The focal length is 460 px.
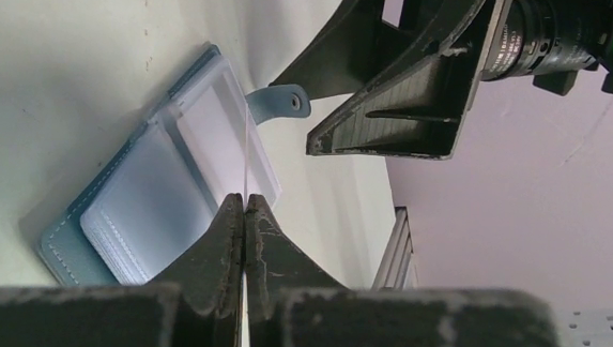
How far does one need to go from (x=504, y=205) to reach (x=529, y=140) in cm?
10.4

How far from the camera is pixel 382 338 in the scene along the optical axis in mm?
33

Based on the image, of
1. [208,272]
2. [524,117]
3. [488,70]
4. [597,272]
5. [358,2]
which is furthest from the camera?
[597,272]

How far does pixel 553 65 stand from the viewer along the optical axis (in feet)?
0.998

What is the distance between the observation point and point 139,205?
0.171 metres

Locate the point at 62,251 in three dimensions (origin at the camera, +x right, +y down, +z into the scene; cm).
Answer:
(-8.1, 2.6, 14.5)

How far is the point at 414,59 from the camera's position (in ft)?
0.783

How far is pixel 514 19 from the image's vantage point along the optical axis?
0.883ft

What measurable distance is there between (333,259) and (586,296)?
510 millimetres

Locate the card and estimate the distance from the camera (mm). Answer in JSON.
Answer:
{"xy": [248, 159], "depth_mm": 255}

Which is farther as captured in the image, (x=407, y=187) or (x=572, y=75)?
(x=407, y=187)

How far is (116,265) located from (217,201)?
0.243 ft

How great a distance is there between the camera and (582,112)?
656 mm

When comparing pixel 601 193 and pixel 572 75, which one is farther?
pixel 601 193

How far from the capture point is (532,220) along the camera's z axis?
0.724 m

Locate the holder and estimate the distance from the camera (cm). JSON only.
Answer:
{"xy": [137, 213], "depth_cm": 16.8}

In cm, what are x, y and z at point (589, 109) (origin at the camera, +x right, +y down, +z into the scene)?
(37.2, -8.6, 65.2)

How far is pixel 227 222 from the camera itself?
11.5 centimetres

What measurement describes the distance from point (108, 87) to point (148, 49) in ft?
0.114
